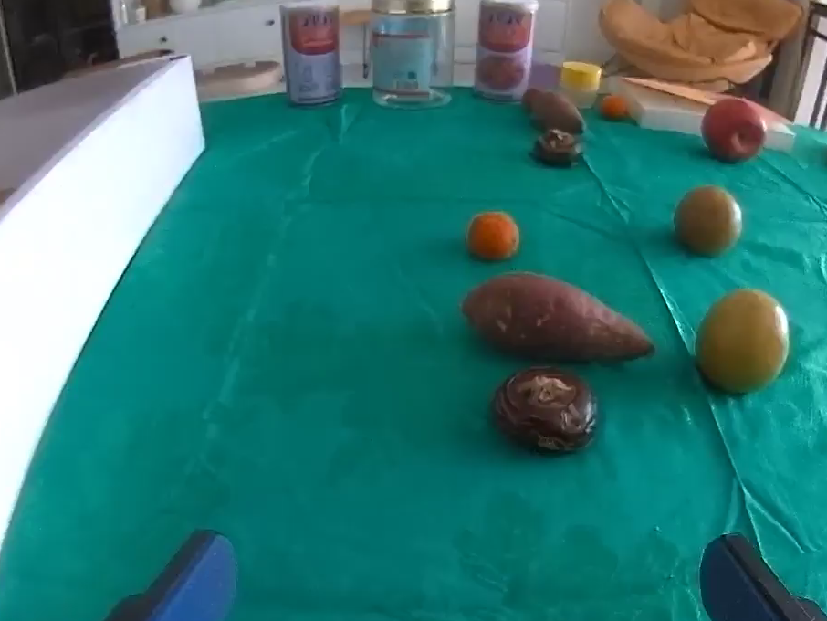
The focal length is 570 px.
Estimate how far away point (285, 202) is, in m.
0.391
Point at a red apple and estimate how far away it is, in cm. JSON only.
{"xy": [733, 128], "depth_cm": 47.3}
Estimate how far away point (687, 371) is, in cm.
27.8
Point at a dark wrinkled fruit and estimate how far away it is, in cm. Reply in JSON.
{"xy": [546, 409], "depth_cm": 22.8}
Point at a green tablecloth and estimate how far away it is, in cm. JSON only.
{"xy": [382, 502], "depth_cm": 21.7}
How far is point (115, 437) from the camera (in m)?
0.229
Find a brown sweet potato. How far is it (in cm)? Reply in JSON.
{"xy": [550, 318], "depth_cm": 25.5}
